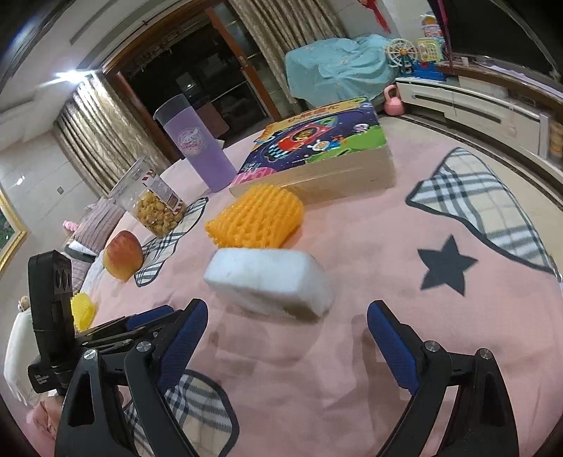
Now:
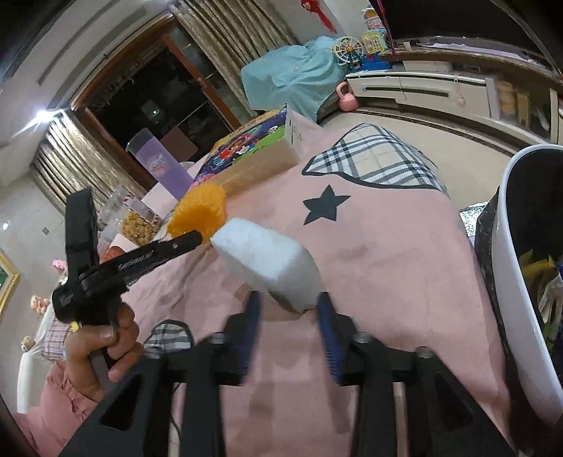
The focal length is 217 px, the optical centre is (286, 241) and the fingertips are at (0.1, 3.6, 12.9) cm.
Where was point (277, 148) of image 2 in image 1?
[373, 156]
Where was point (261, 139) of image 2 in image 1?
[348, 138]
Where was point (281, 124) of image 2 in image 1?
[373, 123]
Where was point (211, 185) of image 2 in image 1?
[279, 187]
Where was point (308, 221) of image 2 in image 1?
[426, 284]
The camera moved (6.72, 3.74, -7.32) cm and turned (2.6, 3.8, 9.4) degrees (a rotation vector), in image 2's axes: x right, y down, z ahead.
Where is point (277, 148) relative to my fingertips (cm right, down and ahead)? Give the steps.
In image 1: (373, 156)
Lens distortion: too large to triangulate
Estimated depth ≈ 25.5 cm
Right of the camera ≈ -1.1 cm
Down from the camera ≈ -11.7 cm
From the fingertips = (right, down, depth) - fingertips = (-1.1, -11.7, 25.5) - (0.1, 3.6, 12.9) = (-1.2, -15.3, 12.6) cm
If I closed now, would that point be between the fingertips? no
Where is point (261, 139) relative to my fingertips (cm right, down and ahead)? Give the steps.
In image 1: (348, 138)
Lens distortion: too large to triangulate
Estimated depth ≈ 28.0 cm
Right of the camera ≈ -3.4 cm
Down from the camera ≈ -14.3 cm
From the fingertips = (right, down, depth) - fingertips = (-3.4, -14.3, 28.0) - (0.1, 3.6, 12.9) = (-3.5, -17.9, 15.1) cm
If I closed now, would that point be between the fingertips? no
